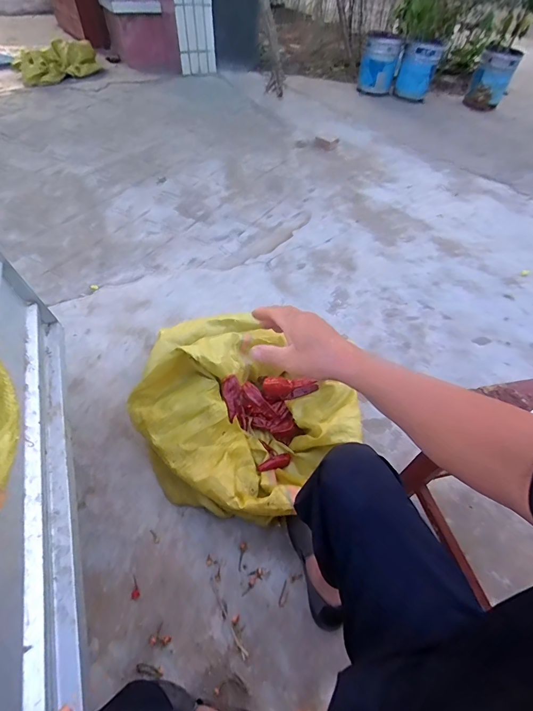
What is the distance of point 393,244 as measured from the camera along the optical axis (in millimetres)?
1700

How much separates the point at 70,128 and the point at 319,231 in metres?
1.61

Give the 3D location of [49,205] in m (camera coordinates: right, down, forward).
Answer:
(-1.008, -0.696, 1.668)

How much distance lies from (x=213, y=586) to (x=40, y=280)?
4.025 feet

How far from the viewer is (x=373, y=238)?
1.70 metres

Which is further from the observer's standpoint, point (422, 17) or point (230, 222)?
point (422, 17)

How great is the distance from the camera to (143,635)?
0.74 meters

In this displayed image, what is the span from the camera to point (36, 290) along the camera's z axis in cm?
133.5

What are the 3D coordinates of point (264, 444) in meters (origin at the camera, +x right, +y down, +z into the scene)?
(-0.007, 0.252, 1.012)

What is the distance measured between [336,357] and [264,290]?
1.02 m

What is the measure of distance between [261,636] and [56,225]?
1732 mm

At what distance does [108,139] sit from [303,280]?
1.51 meters

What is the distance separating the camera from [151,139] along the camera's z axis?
2128mm

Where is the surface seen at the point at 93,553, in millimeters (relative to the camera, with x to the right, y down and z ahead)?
(-401, 457, 830)

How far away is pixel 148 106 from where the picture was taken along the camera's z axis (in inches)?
91.21

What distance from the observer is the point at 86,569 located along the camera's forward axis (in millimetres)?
811

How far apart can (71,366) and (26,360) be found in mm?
502

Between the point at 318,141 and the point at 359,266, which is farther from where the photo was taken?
the point at 318,141

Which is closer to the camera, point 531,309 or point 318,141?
point 531,309

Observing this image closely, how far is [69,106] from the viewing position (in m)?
2.20

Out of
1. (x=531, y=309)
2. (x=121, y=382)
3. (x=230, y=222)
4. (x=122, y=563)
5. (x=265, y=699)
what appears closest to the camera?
(x=265, y=699)

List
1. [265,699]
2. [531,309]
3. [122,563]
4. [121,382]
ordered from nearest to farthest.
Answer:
1. [265,699]
2. [122,563]
3. [121,382]
4. [531,309]

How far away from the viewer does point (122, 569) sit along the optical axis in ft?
2.67
